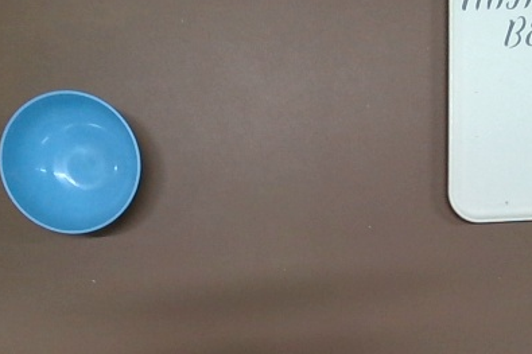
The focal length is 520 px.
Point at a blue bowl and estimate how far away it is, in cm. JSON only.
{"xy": [70, 159], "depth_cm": 53.1}
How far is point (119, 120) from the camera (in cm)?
49.3
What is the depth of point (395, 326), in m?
0.57
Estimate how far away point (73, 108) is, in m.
0.50
